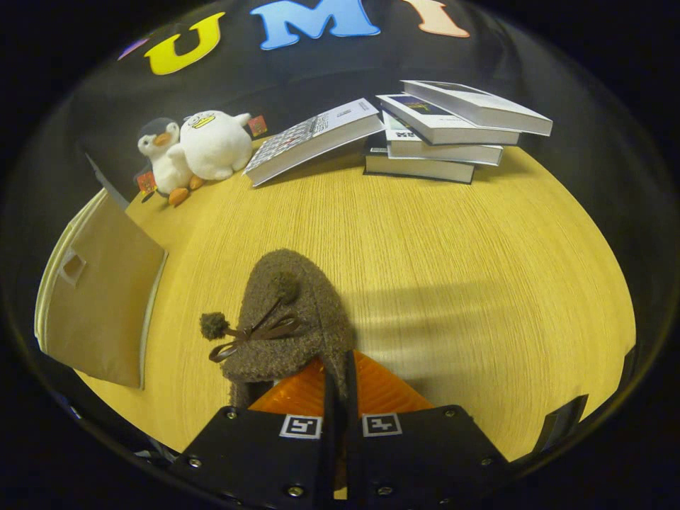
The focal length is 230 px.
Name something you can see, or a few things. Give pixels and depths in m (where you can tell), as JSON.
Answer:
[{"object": "brown fuzzy shoe", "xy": [295, 319], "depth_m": 0.138}, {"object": "beige storage box", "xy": [100, 290]}, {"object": "wooden table", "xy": [483, 269], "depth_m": 0.208}]

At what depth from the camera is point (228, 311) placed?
0.803 feet

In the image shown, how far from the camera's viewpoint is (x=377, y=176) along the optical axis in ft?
1.056

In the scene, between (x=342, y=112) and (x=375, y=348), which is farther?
(x=342, y=112)

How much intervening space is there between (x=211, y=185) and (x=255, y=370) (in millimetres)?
462

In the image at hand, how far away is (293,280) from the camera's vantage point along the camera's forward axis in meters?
0.163

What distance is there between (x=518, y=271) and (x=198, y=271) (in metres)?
0.408

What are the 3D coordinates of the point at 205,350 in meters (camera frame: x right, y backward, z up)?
(-0.160, -0.219, -0.127)

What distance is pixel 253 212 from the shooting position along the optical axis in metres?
0.334

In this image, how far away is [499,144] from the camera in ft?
0.730

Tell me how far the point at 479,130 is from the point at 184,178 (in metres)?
0.557

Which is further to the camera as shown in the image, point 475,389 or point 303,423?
point 475,389

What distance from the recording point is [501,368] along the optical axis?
0.146m

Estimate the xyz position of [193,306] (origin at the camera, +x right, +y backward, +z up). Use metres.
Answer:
(-0.196, -0.258, -0.076)

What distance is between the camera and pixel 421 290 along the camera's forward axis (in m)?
0.213

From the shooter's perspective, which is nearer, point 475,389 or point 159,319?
point 475,389

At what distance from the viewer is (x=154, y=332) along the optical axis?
24.5cm

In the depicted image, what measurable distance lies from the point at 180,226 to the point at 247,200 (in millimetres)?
161
